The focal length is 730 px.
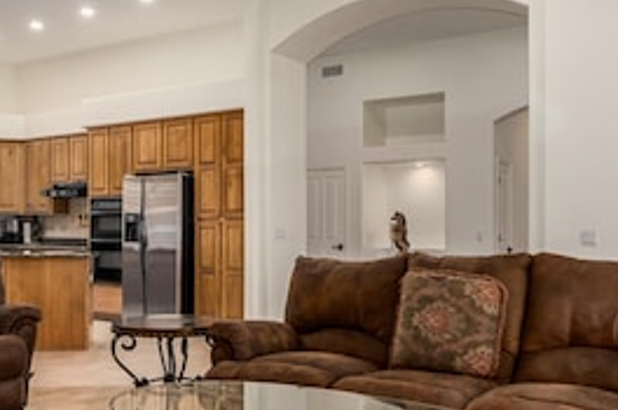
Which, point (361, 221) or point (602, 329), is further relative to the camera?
point (361, 221)

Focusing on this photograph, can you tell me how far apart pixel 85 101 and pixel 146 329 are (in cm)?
579

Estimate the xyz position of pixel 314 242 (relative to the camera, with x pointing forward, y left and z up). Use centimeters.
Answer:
(1006, -5, -52)

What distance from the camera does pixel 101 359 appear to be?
6098 mm

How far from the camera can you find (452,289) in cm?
344

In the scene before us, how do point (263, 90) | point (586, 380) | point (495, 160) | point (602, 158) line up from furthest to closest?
point (495, 160)
point (263, 90)
point (602, 158)
point (586, 380)

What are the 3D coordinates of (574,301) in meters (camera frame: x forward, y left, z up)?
(3.35, -1.16, -0.43)

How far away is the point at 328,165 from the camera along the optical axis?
996cm

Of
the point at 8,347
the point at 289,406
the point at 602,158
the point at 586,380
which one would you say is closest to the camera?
the point at 289,406

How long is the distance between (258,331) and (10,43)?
22.6 ft

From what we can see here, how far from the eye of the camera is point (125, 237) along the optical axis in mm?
8151

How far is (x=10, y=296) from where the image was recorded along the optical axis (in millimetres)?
6524

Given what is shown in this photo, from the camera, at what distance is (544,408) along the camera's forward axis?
2657 millimetres

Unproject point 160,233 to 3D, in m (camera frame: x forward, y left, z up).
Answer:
(7.88, 1.64, -0.31)

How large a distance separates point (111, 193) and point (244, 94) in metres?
2.34

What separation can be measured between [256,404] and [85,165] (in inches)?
280

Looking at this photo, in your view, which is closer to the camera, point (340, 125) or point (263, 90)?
point (263, 90)

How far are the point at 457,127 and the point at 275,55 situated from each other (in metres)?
2.81

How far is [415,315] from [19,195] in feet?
25.0

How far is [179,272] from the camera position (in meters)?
7.75

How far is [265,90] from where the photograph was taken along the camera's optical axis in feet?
23.0

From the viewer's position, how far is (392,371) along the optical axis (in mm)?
3332

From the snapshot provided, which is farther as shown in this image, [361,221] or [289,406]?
[361,221]
